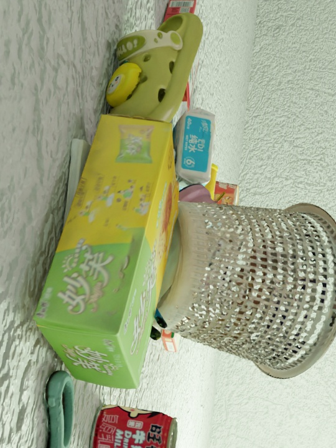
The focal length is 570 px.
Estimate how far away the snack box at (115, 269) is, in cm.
53.1
